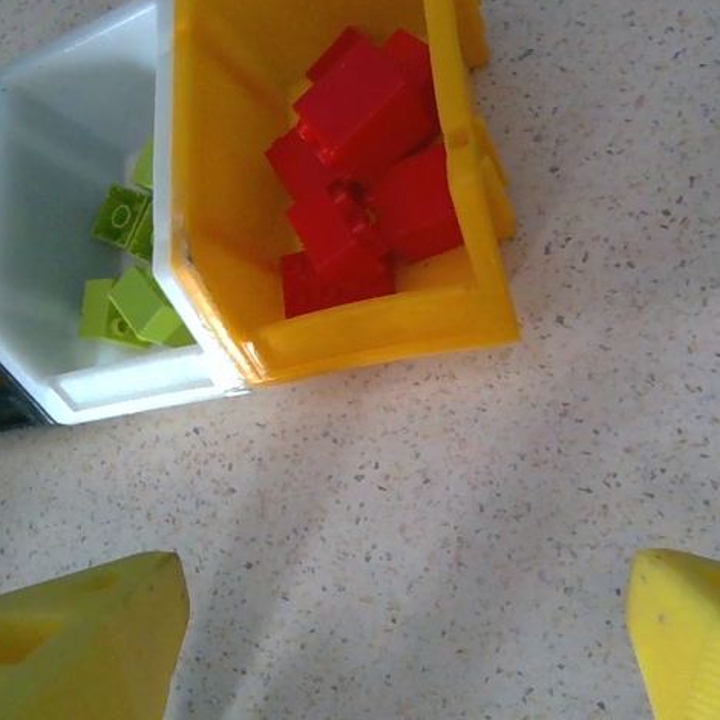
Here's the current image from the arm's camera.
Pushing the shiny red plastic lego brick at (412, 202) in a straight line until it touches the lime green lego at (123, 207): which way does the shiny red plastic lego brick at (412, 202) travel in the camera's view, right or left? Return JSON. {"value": "left"}
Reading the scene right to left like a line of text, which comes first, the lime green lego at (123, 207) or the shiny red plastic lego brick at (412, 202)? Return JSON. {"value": "the shiny red plastic lego brick"}
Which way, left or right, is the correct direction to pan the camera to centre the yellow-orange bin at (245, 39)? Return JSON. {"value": "left"}
